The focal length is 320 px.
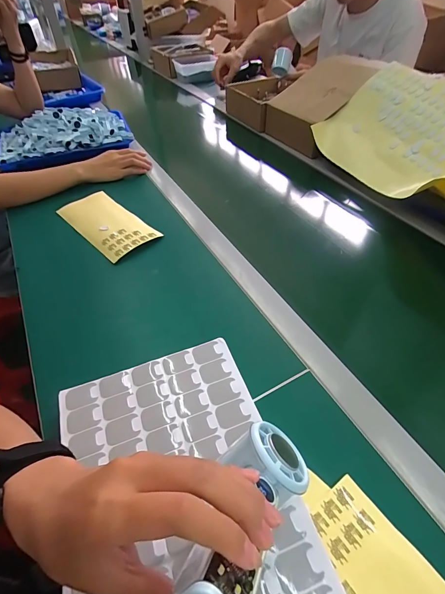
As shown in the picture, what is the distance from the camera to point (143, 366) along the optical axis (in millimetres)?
374

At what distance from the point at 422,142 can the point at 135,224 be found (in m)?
0.56

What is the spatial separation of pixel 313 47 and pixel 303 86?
725mm

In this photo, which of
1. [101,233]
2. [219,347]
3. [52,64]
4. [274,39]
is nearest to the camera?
[219,347]

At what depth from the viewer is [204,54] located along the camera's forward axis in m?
1.28

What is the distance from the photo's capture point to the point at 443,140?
58.0 centimetres

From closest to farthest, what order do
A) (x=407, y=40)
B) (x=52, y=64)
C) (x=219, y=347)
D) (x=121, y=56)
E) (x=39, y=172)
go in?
(x=219, y=347) → (x=39, y=172) → (x=407, y=40) → (x=52, y=64) → (x=121, y=56)

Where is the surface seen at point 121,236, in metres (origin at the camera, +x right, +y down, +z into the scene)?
(-0.176, -0.105, 0.549)

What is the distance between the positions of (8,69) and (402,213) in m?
1.56

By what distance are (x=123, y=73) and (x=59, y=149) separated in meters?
1.29

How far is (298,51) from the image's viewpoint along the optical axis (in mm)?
1348

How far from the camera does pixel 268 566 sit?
9.71 inches

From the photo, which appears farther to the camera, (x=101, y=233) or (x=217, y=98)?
(x=217, y=98)

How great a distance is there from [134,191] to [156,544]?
2.050 feet

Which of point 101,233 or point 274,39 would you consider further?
point 274,39

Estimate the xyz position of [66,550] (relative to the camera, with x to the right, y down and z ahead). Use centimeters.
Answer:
(-8.3, 13.5, 16.8)

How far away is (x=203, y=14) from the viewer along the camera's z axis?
1.41 m

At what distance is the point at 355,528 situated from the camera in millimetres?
279

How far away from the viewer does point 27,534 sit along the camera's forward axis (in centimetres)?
19.4

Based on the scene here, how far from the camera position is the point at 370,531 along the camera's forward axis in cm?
27.7

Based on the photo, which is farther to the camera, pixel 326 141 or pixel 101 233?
pixel 326 141

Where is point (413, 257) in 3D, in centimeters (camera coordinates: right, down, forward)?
(40.7, -8.4, 68.1)

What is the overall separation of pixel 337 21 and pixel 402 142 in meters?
0.88
